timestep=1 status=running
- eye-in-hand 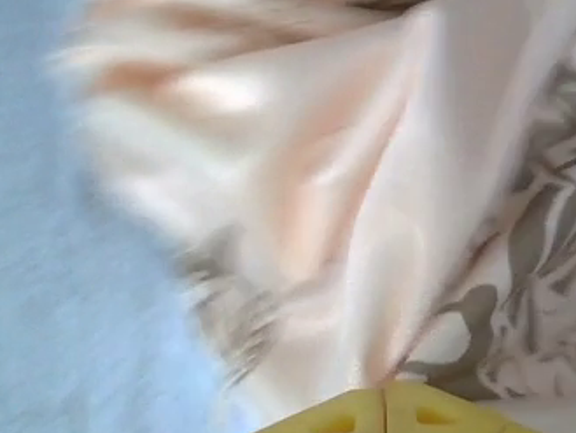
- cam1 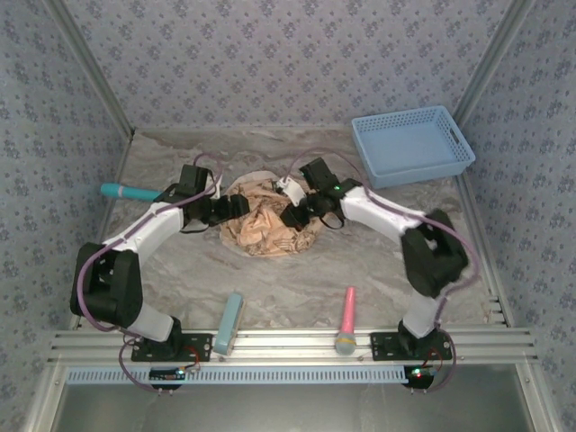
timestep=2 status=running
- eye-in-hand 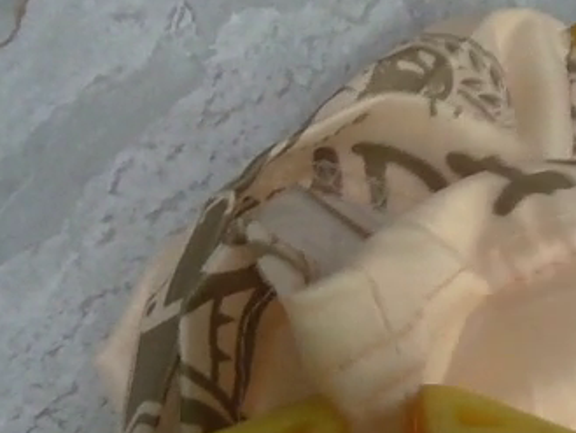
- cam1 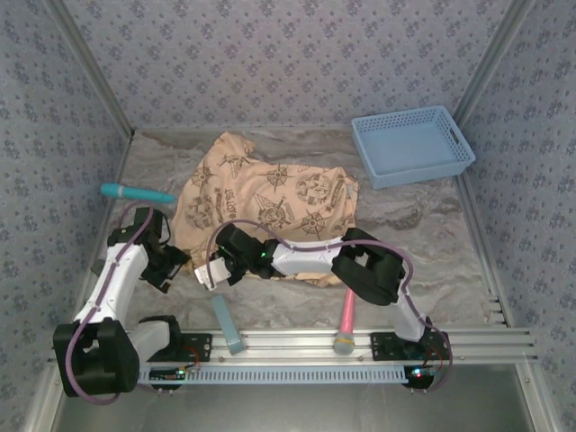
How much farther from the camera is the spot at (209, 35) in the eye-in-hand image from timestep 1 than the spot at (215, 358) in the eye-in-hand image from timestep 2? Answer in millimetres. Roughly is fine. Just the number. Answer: 32
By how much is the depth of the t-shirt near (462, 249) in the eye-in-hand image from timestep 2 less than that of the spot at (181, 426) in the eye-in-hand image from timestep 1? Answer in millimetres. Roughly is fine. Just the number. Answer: 129
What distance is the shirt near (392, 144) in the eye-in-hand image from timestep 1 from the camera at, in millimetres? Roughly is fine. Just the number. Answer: 105
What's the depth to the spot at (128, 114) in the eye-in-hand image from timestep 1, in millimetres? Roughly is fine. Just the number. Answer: 135
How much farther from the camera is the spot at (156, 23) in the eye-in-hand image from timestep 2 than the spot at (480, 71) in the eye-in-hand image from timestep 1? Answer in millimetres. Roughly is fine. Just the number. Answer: 31
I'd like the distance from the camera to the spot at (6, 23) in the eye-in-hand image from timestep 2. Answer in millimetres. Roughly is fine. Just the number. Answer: 124
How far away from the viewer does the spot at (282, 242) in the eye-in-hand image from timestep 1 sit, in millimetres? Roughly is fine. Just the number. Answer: 122
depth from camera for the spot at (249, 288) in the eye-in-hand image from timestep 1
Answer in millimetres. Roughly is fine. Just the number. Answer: 129
